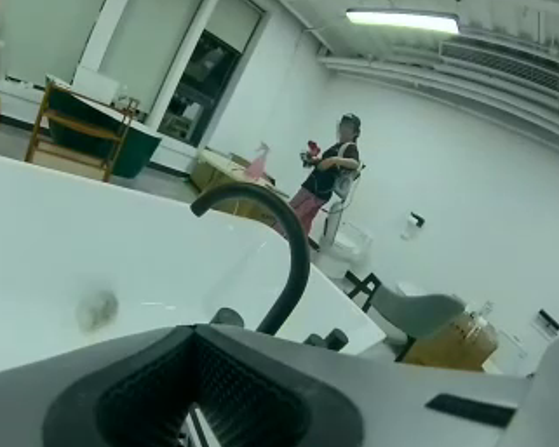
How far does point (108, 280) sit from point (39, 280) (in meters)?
0.24

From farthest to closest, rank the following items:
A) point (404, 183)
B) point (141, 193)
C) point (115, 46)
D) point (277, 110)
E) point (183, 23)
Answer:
point (277, 110), point (404, 183), point (183, 23), point (115, 46), point (141, 193)

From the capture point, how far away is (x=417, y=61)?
3031mm

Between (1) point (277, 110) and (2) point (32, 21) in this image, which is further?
(1) point (277, 110)

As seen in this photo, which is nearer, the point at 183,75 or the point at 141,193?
the point at 141,193

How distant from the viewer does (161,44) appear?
243.7 cm

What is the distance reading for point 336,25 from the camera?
3189 millimetres

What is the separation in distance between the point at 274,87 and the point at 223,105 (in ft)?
2.72

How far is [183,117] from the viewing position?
3127mm

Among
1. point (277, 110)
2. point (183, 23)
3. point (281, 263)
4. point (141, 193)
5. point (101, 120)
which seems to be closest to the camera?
point (141, 193)

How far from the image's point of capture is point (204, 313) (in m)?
1.14

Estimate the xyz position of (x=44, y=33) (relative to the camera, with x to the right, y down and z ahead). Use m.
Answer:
(-2.176, -1.949, 1.513)

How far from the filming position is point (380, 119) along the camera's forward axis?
11.704 ft

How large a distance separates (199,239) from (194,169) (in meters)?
2.66

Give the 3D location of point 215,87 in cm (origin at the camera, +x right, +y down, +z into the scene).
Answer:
(-77.7, -183.7, 320.9)

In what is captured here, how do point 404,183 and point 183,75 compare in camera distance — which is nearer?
point 183,75

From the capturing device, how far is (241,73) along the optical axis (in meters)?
3.19

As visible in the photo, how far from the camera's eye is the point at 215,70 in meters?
3.08

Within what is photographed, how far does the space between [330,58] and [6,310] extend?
4502 millimetres

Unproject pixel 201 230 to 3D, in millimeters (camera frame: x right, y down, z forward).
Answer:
(-306, 30, 1017)

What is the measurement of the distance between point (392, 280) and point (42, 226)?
11.130ft

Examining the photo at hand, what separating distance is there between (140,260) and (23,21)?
9.345ft

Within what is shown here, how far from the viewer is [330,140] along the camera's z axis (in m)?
3.98
